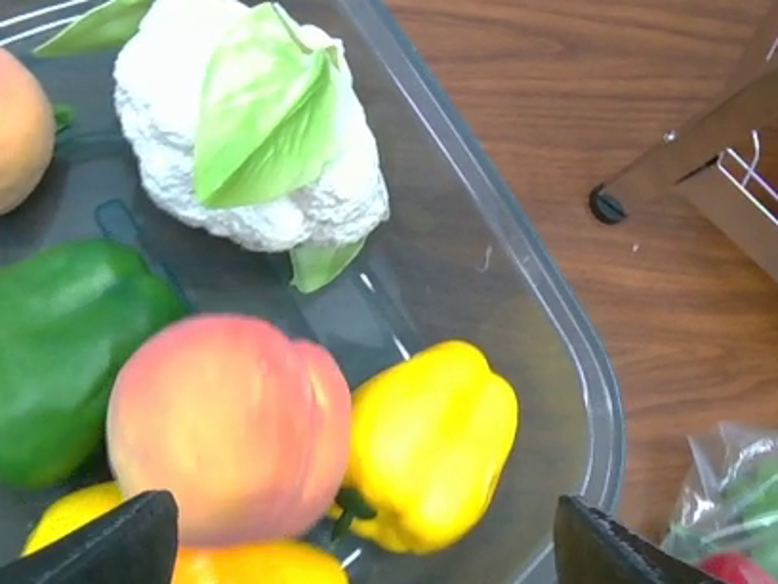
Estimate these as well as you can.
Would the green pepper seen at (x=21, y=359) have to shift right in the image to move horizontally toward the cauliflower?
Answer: Yes.
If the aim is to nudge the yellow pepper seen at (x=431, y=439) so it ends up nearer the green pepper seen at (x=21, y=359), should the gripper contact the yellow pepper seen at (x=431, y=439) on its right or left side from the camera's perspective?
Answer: Right.
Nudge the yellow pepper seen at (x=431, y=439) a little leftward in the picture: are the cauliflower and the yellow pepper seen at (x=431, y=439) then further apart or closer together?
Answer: Closer together.
